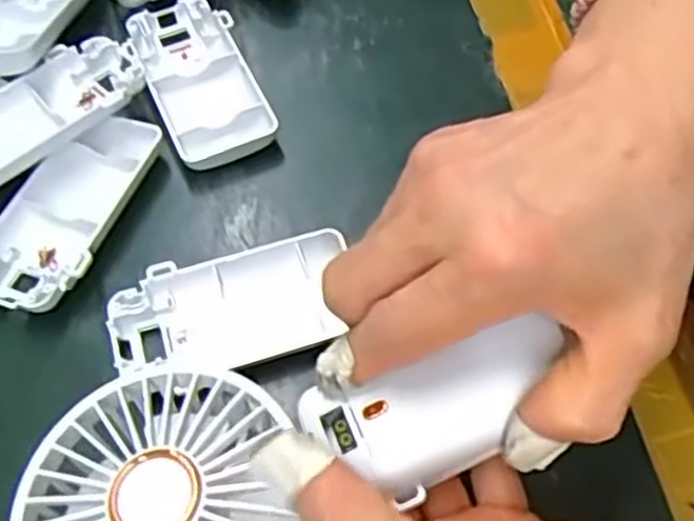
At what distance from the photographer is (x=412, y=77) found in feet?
1.182

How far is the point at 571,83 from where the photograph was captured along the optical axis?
0.225 m

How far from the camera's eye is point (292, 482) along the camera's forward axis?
20.3cm

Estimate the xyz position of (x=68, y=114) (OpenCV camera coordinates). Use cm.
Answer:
(-12.5, -6.6, 33.7)

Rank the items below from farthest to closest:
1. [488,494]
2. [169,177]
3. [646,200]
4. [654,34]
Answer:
[169,177] > [488,494] > [654,34] > [646,200]

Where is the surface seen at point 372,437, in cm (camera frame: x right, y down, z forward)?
(0.7, 5.2, 23.1)

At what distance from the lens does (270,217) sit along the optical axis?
12.77 inches

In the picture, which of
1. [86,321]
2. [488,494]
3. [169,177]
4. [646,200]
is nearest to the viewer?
[646,200]

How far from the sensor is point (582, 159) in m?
0.201

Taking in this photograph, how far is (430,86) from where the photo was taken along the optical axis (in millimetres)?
358

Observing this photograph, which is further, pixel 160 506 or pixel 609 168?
pixel 160 506

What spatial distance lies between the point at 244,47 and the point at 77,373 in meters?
0.181

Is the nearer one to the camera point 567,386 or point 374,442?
point 567,386

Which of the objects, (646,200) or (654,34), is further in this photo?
(654,34)

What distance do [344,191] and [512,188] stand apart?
143mm

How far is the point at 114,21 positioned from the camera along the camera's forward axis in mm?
389

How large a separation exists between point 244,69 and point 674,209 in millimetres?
213

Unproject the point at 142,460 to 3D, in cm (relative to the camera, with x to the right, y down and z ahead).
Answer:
(-6.0, 5.9, 22.8)

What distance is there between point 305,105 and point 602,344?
19.9cm

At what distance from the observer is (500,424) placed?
22.7 cm

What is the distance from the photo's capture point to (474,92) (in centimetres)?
35.5

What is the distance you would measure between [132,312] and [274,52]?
157 mm

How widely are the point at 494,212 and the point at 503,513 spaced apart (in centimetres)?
10.3
